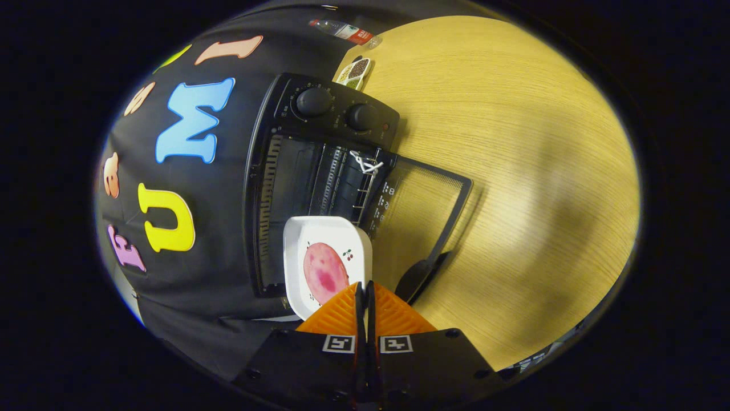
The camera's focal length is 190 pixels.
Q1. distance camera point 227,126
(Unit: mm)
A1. I'd estimate 430 mm.

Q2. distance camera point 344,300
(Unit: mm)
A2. I'd estimate 113 mm.

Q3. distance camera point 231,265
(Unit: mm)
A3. I'd estimate 638 mm.

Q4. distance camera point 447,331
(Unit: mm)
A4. I'd estimate 63 mm.

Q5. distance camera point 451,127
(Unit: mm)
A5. I'd estimate 194 mm.

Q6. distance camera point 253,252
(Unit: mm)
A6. I'd estimate 203 mm.

